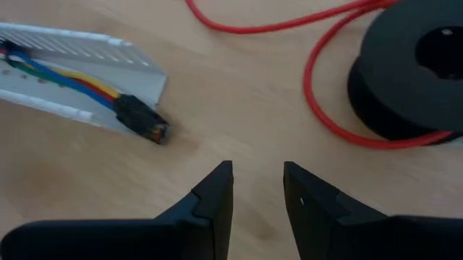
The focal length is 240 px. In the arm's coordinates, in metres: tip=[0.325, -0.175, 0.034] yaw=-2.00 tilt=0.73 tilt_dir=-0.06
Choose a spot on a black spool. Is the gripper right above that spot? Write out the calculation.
Black spool: pixel (412, 65)
Where the gripper would land: (268, 178)
Offset right in the image ≈ 0.068 m
Offset up in the image ≈ 0.038 m
Image right, in the arm's axes = (cos(yaw), sin(yaw)) = (cos(-2.00), sin(-2.00)) = (-0.416, -0.909)
Image up, in the arm's axes = (-sin(yaw), cos(yaw)) = (0.909, -0.416)
Move = offset right × image right + offset up × image up = 0.068 × (-0.416, -0.909) + 0.038 × (0.909, -0.416) = (0.006, -0.078) m
Goal = tip + move = (0.325, -0.175) + (0.006, -0.078) = (0.331, -0.253) m
Distance to move = √(0.006² + (-0.078)²) = 0.078 m
Lined up (within 0.02 m)? 0.078 ≥ 0.02, so no
